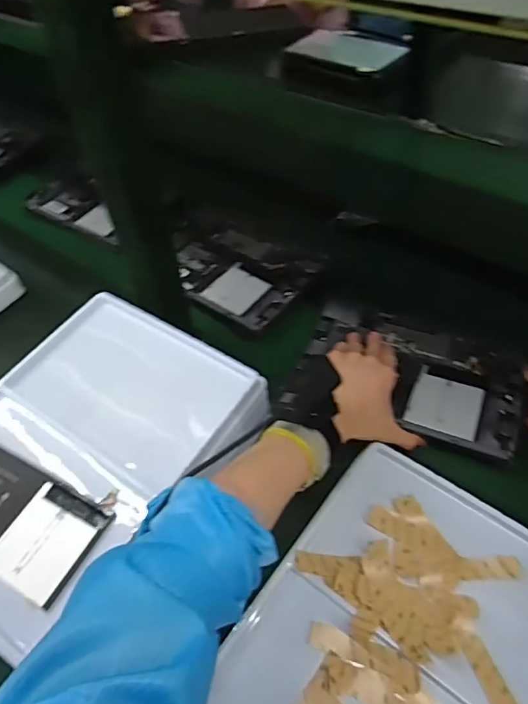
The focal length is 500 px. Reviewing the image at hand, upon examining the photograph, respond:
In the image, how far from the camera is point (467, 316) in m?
0.648

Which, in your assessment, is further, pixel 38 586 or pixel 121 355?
pixel 121 355

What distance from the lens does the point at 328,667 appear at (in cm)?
42.8

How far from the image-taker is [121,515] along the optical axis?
17.84 inches

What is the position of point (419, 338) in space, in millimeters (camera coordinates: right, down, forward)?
(195, -16, 633)

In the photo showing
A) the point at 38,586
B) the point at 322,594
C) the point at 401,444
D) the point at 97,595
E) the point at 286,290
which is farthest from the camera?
the point at 286,290

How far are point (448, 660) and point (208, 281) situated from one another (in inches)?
20.89

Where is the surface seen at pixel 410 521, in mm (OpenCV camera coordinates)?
(150, 173, 508)

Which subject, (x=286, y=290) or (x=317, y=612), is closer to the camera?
(x=317, y=612)

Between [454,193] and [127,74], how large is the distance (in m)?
0.640

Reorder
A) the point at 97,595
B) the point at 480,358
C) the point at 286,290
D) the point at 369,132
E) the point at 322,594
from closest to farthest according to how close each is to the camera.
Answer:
the point at 97,595
the point at 322,594
the point at 480,358
the point at 286,290
the point at 369,132

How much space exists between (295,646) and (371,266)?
1.672 feet

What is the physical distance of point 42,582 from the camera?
1.363 feet

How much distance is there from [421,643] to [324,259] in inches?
20.12

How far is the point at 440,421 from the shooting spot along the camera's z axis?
0.565 meters

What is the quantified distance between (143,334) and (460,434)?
373 mm

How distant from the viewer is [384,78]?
3.433 feet

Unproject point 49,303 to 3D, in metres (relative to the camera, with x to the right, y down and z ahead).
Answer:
(-0.336, -0.076, 0.786)

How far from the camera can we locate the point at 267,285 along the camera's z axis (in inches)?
28.23

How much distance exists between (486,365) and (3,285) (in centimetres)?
67.8

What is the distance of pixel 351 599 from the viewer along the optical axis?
45.4cm

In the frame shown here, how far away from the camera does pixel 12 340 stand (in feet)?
2.496

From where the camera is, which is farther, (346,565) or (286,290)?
(286,290)
